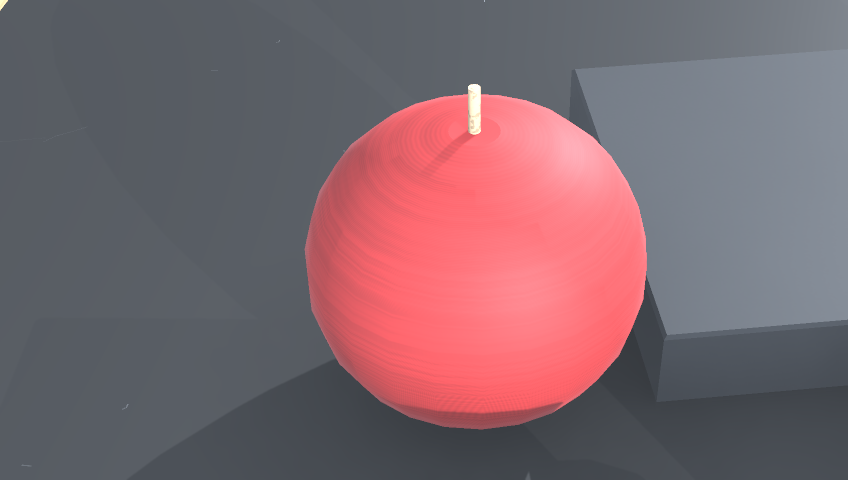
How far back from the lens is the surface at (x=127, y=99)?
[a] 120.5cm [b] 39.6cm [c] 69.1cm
b
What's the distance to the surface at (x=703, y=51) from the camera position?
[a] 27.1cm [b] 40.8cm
b
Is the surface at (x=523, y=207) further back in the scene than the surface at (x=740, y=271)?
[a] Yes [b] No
b
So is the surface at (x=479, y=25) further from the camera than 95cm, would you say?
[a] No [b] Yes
a
